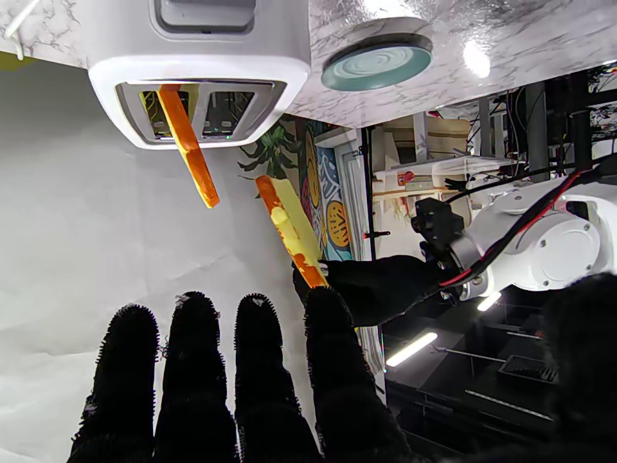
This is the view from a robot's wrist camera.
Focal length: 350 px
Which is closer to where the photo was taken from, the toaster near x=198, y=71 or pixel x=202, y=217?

the toaster near x=198, y=71

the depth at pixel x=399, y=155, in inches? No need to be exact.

126 inches

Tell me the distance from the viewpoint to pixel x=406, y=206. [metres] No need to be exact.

3.21 metres

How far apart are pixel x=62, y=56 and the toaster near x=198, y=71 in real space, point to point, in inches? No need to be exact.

17 inches

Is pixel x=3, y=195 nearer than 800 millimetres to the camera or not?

yes

